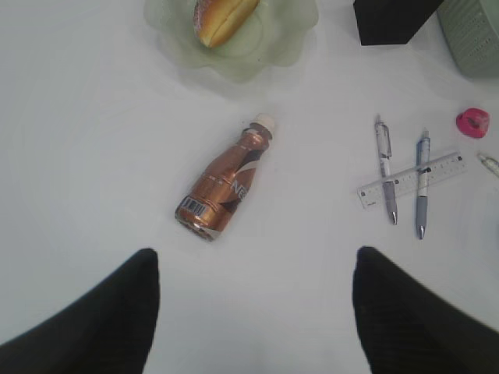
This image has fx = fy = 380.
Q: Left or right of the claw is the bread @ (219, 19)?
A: Left for the bread @ (219, 19).
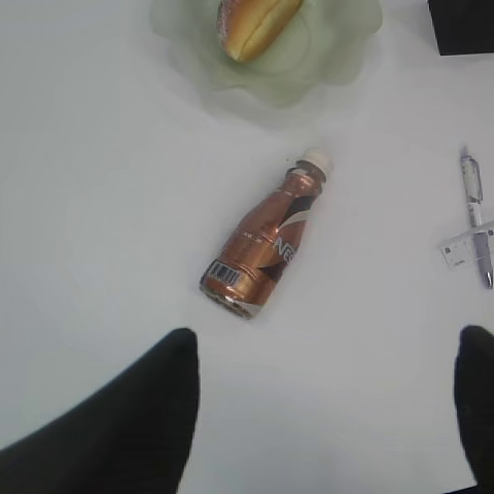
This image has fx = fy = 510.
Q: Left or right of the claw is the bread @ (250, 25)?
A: Left for the bread @ (250, 25).
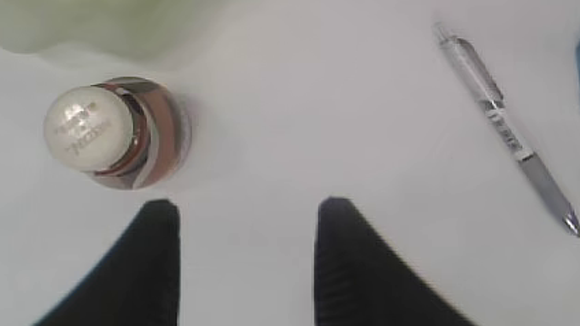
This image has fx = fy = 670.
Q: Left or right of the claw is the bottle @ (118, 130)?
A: Left for the bottle @ (118, 130).
